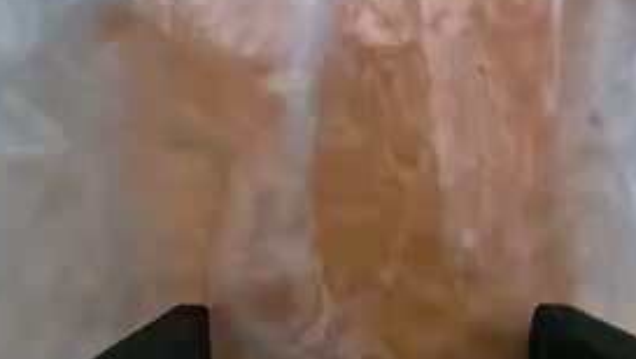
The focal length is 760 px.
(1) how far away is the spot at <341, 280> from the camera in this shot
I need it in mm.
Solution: I'd estimate 111mm.
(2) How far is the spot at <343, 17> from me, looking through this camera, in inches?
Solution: I'd estimate 4.4in.
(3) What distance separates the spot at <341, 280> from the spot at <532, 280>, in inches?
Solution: Approximately 1.2in.
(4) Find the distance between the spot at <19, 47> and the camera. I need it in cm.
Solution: Roughly 19.7cm from the viewpoint.
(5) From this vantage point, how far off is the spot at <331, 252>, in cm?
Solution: It's about 11.1cm away.
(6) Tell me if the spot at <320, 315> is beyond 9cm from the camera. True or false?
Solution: True.
